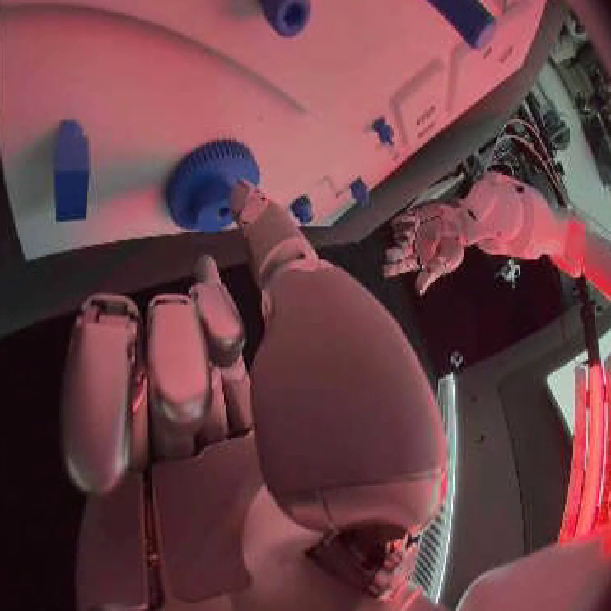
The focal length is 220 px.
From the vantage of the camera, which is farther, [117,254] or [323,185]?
[323,185]

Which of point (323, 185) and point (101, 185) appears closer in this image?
point (101, 185)

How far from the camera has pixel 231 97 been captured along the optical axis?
0.271 feet

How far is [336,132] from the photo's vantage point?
0.506ft

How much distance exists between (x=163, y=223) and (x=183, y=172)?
0.047m

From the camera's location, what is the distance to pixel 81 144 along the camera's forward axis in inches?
1.71

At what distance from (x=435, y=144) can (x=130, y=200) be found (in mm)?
390

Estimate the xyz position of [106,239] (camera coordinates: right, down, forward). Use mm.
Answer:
(-121, -34, 98)

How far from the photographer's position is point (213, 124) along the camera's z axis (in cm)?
8.9

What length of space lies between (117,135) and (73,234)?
0.196ft

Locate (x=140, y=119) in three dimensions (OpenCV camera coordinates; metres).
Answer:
(-0.064, -0.062, 0.062)

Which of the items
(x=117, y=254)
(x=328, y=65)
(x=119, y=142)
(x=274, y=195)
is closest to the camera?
(x=119, y=142)

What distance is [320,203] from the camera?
266mm

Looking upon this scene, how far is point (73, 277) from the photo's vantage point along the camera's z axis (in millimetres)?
98

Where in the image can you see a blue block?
(71, 168)

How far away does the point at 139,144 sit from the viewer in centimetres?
7.0

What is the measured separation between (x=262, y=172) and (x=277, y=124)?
3.8 cm

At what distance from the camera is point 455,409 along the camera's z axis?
213.0 centimetres
